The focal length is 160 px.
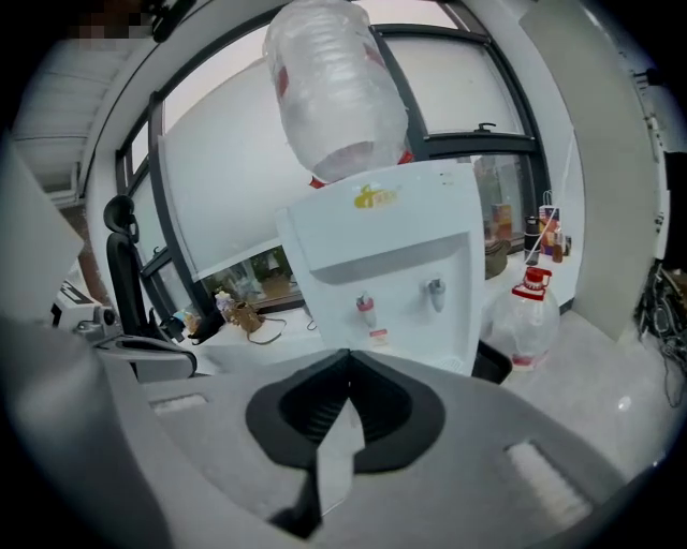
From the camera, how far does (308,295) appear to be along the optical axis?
10.05 inches

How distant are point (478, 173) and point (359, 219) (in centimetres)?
110.0

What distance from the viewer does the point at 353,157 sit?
0.779 feet

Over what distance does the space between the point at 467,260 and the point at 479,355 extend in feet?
2.01

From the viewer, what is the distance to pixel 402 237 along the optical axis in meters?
0.21

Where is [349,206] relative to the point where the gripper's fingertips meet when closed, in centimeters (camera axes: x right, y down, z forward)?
(1.1, -13.9, 9.6)

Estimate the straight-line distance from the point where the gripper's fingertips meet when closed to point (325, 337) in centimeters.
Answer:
18.9

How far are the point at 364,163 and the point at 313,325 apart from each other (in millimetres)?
686

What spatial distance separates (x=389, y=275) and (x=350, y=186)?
0.15 m

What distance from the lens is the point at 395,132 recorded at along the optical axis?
207 mm

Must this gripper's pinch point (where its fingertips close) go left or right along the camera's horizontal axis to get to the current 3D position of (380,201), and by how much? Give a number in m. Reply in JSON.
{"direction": "right", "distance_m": 0.051}

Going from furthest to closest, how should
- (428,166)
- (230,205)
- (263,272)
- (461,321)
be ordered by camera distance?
(263,272) > (230,205) > (461,321) > (428,166)

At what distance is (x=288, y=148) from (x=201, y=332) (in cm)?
134.1

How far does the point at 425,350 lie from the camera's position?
0.31 m

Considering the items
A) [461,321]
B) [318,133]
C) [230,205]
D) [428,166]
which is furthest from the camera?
[230,205]

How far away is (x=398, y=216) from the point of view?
20.1cm

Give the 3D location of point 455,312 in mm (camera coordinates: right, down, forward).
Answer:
(205, 75, 266)

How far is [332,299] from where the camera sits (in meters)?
0.28

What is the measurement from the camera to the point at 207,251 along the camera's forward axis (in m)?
0.96

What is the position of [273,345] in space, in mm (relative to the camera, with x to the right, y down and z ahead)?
(-352, 355, 709)

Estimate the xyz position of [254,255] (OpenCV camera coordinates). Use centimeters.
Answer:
(-61.0, -11.4, 100.4)

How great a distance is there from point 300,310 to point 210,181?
1020 millimetres

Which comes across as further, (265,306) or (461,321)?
(265,306)

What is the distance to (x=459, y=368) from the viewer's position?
29.5 centimetres

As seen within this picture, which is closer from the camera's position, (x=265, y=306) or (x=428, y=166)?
(x=428, y=166)

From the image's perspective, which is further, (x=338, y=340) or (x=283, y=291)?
(x=283, y=291)

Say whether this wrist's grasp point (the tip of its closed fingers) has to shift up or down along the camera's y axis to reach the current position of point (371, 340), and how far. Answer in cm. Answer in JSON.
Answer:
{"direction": "down", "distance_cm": 8.6}
